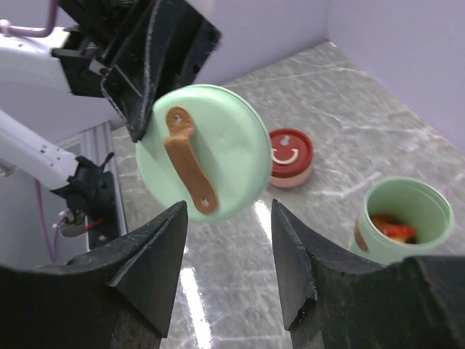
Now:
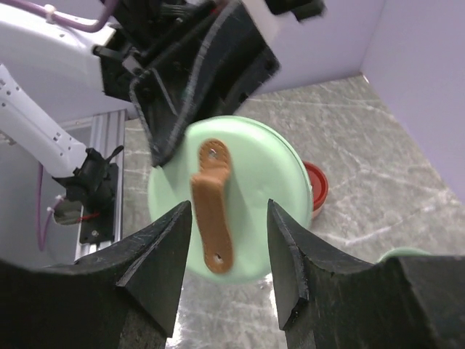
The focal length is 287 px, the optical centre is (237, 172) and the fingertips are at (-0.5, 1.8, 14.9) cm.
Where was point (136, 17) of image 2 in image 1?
[91, 14]
